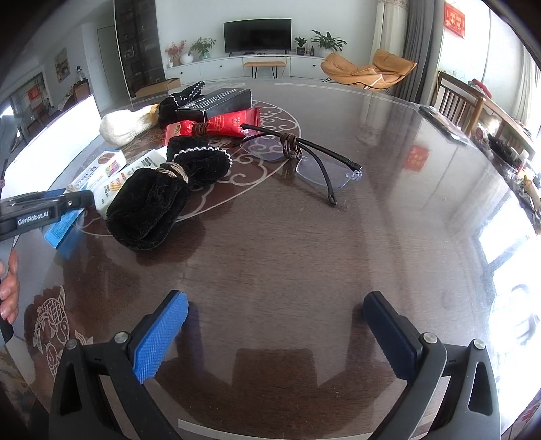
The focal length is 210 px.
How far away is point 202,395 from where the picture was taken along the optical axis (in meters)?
0.081

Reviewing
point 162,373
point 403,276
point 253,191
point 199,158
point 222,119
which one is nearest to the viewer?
point 162,373

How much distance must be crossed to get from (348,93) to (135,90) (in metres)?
3.591

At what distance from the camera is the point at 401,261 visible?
0.128 meters

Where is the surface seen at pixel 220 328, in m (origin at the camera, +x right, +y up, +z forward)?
(-0.029, -0.053, 0.105)

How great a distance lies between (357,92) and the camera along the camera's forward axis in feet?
1.285

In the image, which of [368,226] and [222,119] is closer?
[368,226]

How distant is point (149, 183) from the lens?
0.407 feet

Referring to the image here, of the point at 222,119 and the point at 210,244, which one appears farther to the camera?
the point at 222,119

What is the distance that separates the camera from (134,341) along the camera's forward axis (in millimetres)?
60

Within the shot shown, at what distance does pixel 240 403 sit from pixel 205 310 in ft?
0.189

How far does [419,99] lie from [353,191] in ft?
8.221

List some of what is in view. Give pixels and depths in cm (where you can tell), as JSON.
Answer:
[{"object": "glasses", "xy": [314, 158]}, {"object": "velvet pouch", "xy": [159, 200], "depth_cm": 11.9}]

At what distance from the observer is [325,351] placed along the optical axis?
9.7 cm

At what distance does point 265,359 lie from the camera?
95mm

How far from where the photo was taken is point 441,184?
185 mm

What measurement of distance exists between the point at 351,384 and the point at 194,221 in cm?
15.1

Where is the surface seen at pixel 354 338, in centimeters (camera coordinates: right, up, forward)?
(4.5, -5.9, 10.0)
